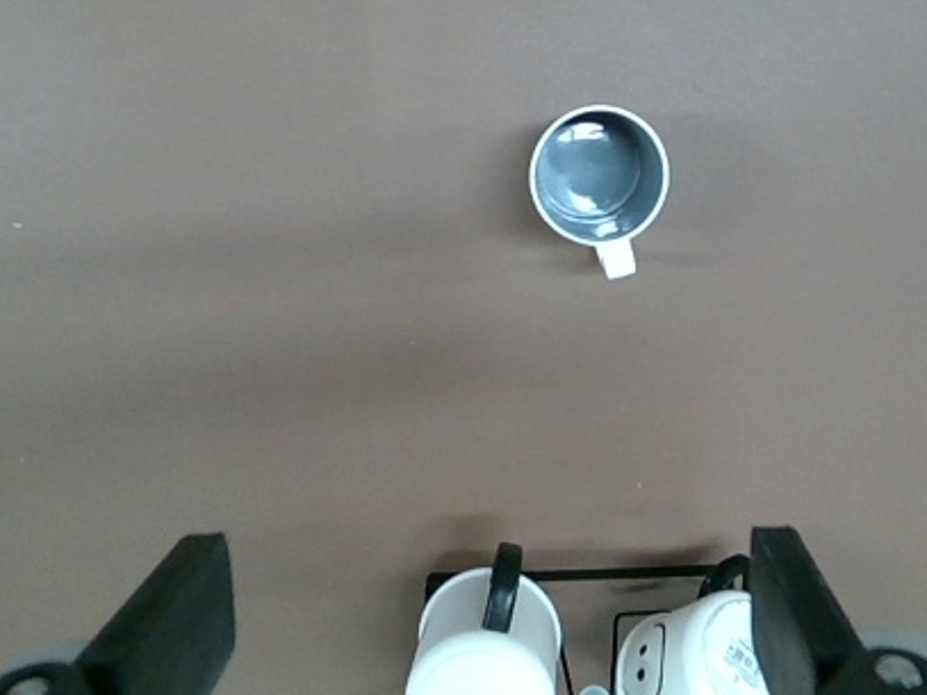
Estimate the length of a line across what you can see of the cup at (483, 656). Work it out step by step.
Actual size ≈ 8.3 cm
Opposite edges: (418, 651), (557, 663)
Size in the image = √((557 - 418)² + (663 - 651)²) = 140 px
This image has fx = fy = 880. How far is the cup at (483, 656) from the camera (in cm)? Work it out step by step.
Depth = focal length × actual size / size in the image = 880 × 8.3 / 140 = 52.2 cm
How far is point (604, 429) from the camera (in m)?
0.638
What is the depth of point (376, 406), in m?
0.635
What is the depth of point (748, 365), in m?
0.633
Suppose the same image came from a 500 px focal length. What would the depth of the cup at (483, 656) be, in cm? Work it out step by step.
Depth = focal length × actual size / size in the image = 500 × 8.3 / 140 = 29.6 cm
